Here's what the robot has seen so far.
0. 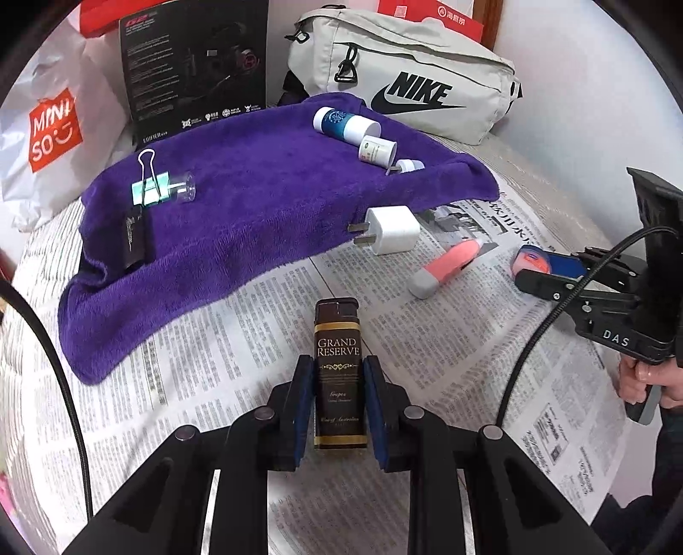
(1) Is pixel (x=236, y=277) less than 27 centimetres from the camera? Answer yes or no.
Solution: yes
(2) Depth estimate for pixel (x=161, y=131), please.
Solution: 26.2 centimetres
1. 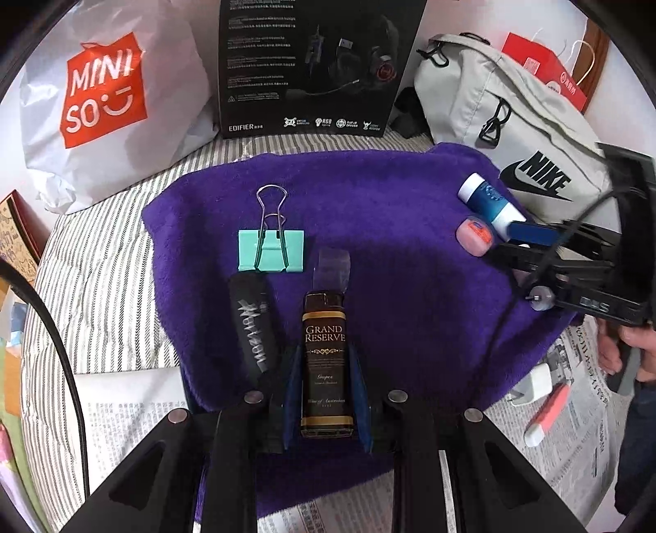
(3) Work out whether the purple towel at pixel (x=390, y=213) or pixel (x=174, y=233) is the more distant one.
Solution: the purple towel at pixel (x=390, y=213)
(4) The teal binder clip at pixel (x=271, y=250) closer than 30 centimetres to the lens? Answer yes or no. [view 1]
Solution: yes
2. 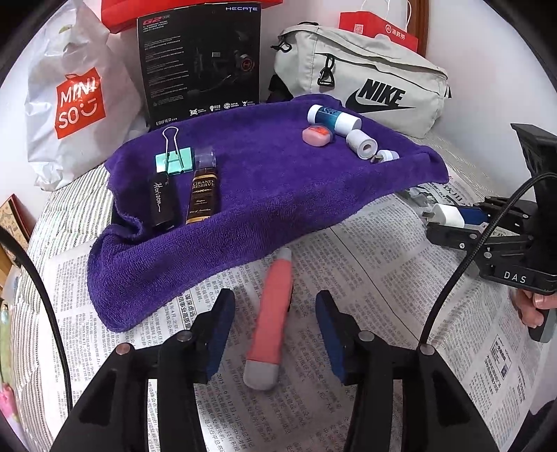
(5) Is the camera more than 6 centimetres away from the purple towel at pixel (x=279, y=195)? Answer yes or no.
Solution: yes
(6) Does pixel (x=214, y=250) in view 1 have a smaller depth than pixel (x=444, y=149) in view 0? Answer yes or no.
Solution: yes
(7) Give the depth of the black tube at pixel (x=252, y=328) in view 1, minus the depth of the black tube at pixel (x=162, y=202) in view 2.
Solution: -2.9 centimetres
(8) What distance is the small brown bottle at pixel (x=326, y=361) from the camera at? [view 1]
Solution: 11.4 centimetres
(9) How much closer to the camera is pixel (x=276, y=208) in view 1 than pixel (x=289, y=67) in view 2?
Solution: 13.1 centimetres
